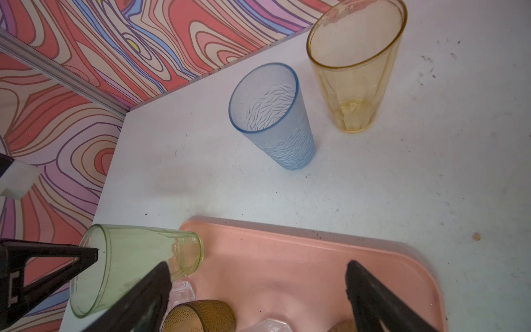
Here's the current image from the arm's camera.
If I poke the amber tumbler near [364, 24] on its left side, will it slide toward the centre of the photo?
no
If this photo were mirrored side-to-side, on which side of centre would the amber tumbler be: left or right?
left
